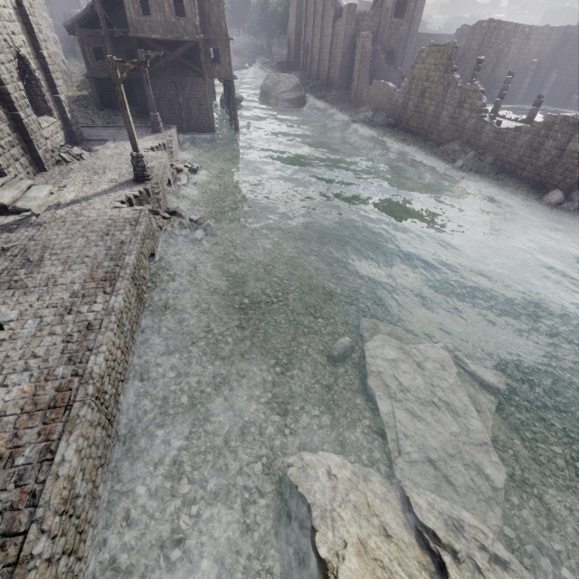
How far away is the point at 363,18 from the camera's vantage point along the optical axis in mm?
37281

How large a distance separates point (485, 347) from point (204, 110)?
28.6 metres

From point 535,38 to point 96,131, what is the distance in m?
44.6

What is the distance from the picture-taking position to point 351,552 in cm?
482

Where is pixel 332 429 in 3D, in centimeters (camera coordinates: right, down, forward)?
(112, 365, 755)

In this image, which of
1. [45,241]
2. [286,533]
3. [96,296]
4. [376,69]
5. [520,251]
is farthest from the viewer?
[376,69]

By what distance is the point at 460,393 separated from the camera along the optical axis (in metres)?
8.12

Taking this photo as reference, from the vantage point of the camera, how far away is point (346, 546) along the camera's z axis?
4.91 m

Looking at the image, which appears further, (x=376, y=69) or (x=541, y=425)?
(x=376, y=69)

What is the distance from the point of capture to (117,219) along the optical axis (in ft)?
37.4

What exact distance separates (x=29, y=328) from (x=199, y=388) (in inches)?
172

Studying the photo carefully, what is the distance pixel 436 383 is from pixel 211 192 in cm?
1609

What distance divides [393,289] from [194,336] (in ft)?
27.0

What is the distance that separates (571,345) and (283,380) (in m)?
10.5

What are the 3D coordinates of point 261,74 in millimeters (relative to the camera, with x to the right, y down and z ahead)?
(-5763, -44879, 60469)

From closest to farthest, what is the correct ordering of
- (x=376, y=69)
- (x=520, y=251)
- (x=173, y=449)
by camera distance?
1. (x=173, y=449)
2. (x=520, y=251)
3. (x=376, y=69)

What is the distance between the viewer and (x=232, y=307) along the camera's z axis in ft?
34.8

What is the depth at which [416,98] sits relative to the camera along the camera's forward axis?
28.4 m

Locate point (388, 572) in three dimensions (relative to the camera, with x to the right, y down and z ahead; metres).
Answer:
(1.63, 4.64, 4.75)

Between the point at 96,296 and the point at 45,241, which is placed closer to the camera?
the point at 96,296

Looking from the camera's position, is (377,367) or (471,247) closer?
(377,367)

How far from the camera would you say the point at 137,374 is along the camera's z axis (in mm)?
8094

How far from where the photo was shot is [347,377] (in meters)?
8.80
